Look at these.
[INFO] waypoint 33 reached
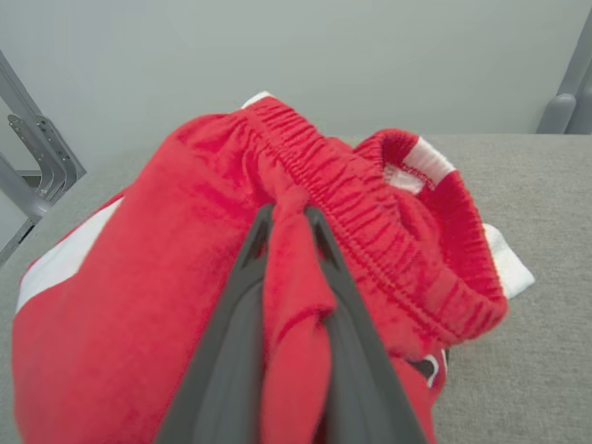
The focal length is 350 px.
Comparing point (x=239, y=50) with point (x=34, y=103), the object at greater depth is point (x=34, y=103).
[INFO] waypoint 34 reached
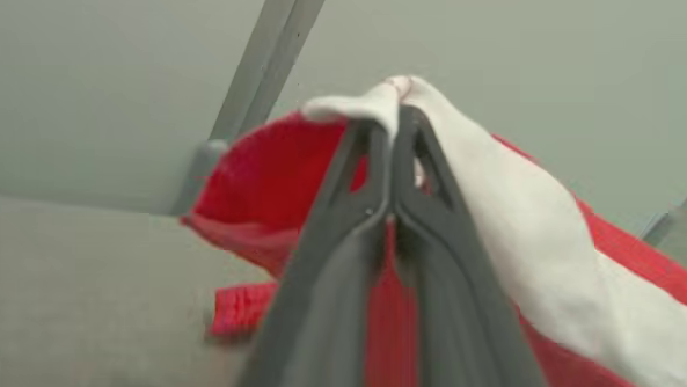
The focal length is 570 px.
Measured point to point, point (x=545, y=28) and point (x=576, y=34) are 0.058 meters apart.
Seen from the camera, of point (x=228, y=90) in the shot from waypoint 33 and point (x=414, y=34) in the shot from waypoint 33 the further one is point (x=228, y=90) in the shot from waypoint 33.
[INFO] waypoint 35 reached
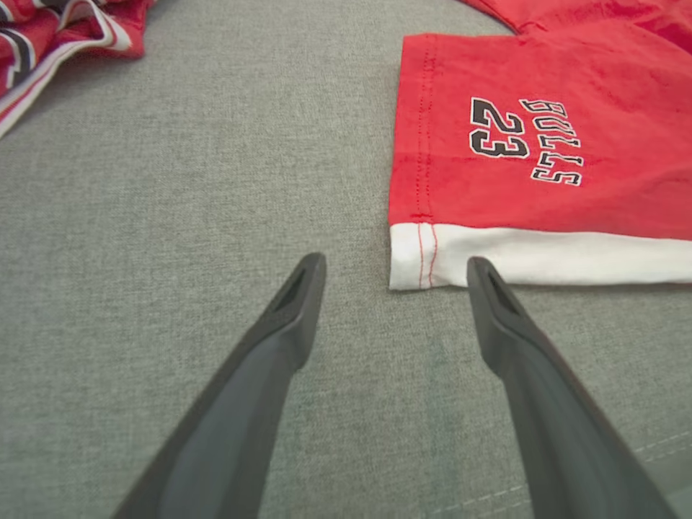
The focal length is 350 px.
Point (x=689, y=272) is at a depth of 0.143 meters.
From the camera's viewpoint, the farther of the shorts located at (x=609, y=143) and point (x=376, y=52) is point (x=376, y=52).
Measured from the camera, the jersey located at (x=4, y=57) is 0.156 meters away.
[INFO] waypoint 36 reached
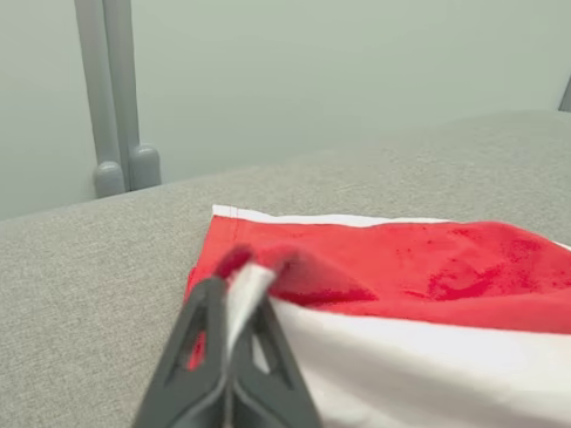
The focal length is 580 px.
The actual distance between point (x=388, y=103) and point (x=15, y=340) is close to 0.792 meters.
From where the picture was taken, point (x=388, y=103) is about 0.964 meters away.
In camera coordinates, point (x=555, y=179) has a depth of 0.479 meters.
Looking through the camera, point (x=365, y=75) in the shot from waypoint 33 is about 0.535 meters away.
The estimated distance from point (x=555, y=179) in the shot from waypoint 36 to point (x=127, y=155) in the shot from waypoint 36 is 0.485 meters.
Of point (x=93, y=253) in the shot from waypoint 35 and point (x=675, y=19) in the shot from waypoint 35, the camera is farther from point (x=675, y=19) in the shot from waypoint 35.
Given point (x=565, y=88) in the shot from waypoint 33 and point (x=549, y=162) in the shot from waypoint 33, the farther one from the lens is point (x=565, y=88) in the shot from waypoint 33.
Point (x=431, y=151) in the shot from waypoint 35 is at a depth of 0.162 meters.
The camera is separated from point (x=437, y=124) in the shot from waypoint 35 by 0.169 meters.
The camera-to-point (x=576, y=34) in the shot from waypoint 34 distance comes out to 0.725 meters.
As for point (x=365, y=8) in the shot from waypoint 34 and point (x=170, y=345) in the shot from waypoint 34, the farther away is point (x=365, y=8) in the shot from waypoint 34.
